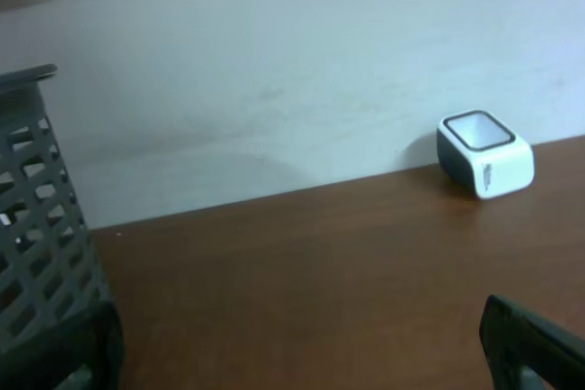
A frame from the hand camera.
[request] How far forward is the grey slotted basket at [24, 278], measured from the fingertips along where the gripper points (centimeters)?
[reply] 14.9 cm in the pointing direction.
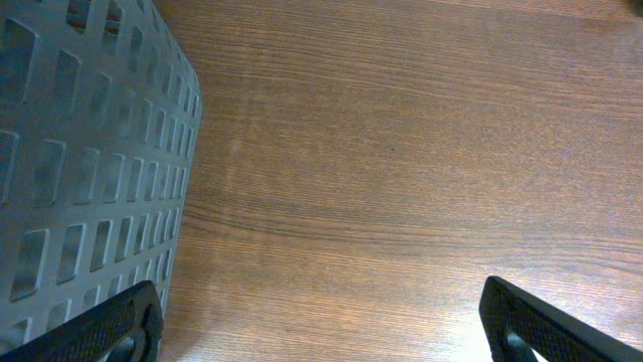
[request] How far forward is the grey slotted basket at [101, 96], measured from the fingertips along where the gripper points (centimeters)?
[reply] 10.9 cm in the pointing direction.
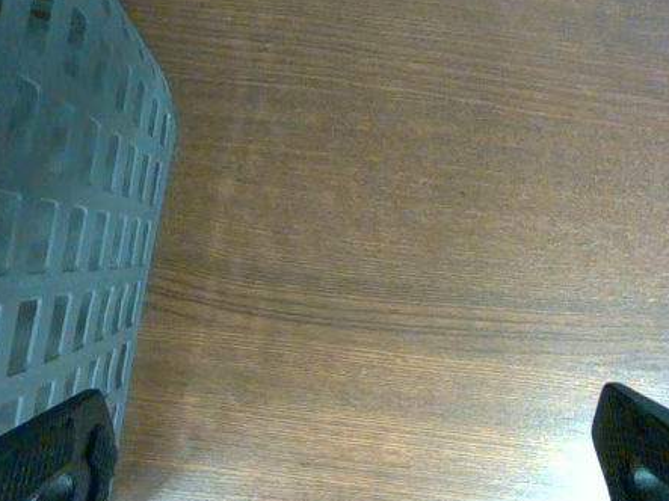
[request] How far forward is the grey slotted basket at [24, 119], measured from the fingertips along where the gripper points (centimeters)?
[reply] 10.7 cm in the pointing direction.
